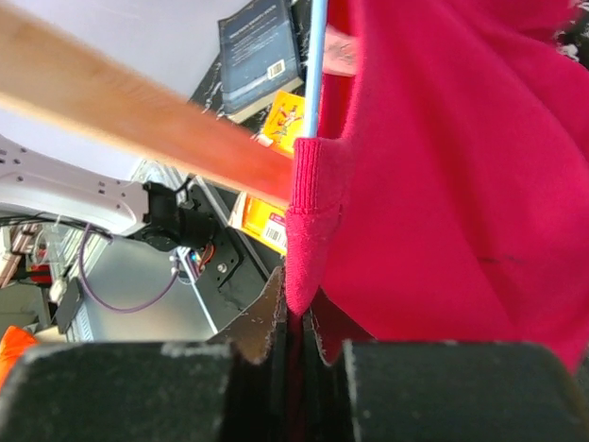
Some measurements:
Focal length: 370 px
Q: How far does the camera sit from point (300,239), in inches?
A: About 3.8 inches
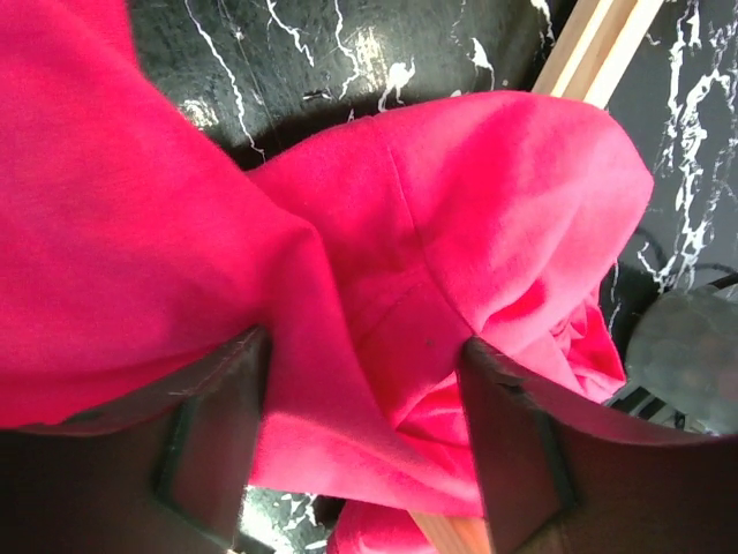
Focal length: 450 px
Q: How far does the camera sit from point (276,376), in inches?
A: About 5.2 inches
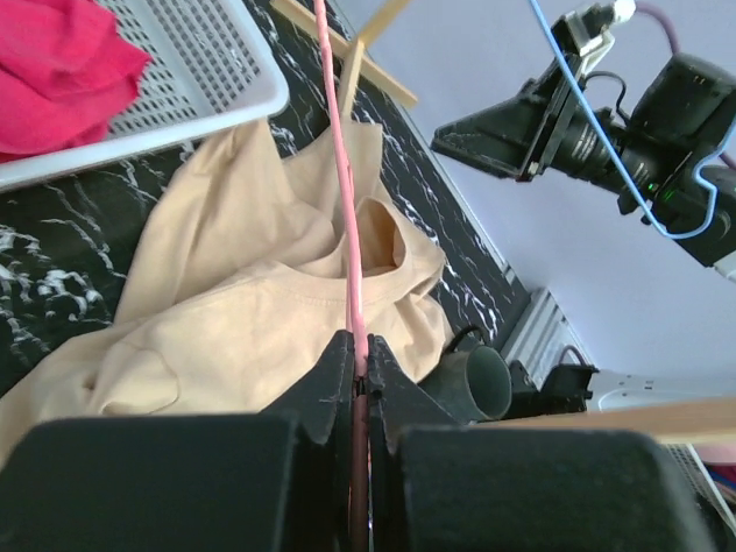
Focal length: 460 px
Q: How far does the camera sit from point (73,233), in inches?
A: About 15.6 inches
